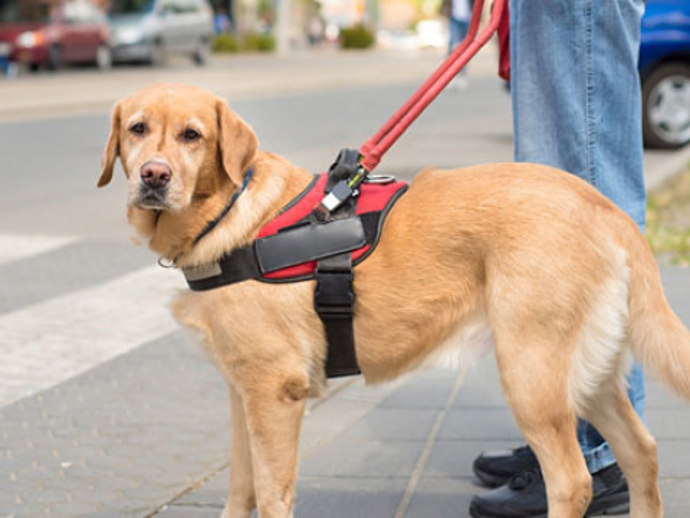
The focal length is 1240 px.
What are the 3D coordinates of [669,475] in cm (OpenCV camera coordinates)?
(108, 72, 416)

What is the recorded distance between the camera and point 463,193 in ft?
11.0

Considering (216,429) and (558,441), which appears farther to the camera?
(216,429)

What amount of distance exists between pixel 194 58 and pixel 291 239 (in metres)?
34.4

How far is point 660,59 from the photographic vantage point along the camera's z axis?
13.1 meters

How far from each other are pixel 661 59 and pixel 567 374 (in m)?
10.5

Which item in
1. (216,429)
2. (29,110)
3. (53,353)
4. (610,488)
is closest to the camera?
(610,488)

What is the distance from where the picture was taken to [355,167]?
353cm

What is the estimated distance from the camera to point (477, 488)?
4160 millimetres

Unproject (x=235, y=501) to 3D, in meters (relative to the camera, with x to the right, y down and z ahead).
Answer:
(-0.33, 0.73, 3.75)

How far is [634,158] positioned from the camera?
4030 millimetres

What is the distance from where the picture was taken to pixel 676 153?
498 inches

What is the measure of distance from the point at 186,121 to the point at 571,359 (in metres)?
1.21

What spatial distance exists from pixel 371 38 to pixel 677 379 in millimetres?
64256

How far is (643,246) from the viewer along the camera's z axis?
3374 mm

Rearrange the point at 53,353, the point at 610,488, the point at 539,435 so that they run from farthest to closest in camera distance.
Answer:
the point at 53,353, the point at 610,488, the point at 539,435

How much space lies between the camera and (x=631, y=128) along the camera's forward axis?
13.2ft

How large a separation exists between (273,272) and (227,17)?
65.7 m

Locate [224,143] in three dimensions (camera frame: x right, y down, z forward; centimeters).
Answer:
(-33, -32, 338)

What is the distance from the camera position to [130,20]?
111 ft

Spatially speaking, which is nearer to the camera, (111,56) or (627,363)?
(627,363)

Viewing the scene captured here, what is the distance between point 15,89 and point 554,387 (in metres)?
23.5

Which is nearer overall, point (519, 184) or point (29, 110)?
point (519, 184)
